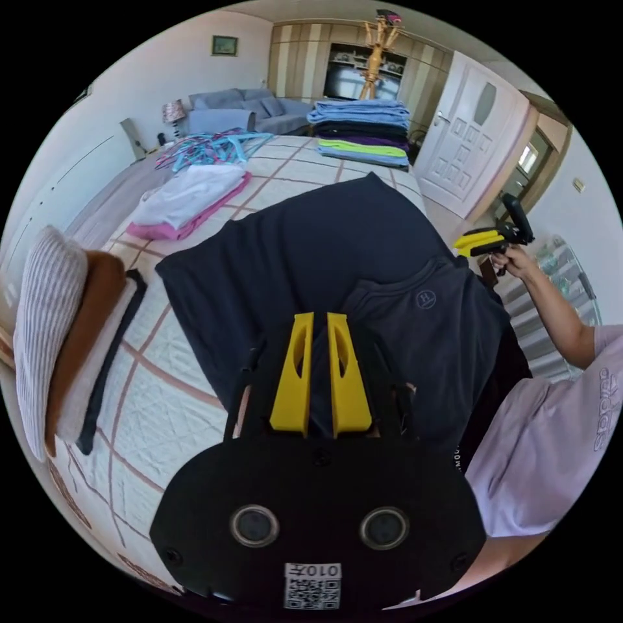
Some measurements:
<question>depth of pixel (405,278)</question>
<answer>About 14.8 inches</answer>
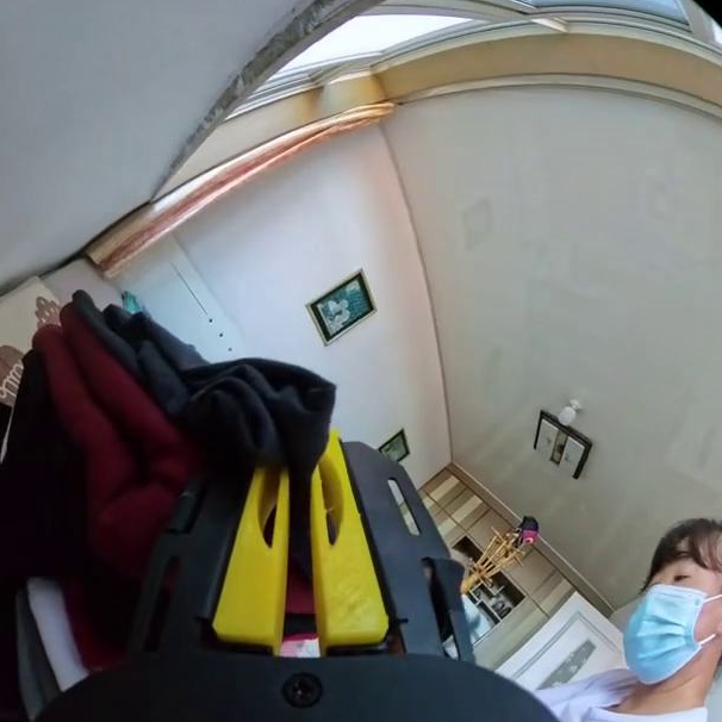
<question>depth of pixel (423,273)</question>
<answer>About 166.2 inches</answer>
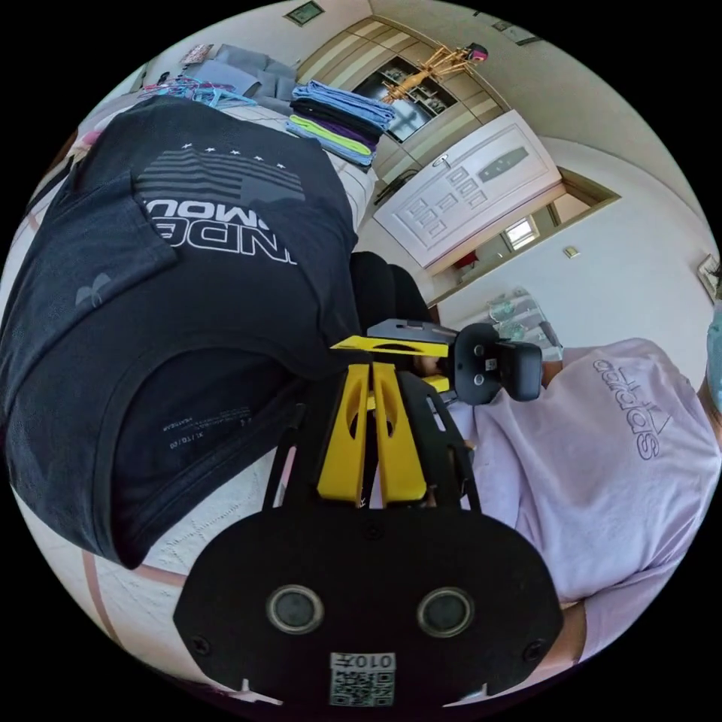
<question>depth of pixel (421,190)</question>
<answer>About 87.1 inches</answer>
